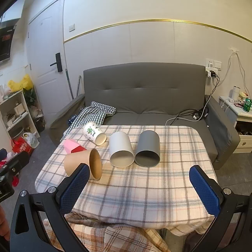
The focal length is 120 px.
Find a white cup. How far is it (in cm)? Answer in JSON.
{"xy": [121, 149], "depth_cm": 30.4}
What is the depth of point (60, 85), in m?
1.202
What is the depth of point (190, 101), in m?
0.927
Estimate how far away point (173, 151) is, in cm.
37.8
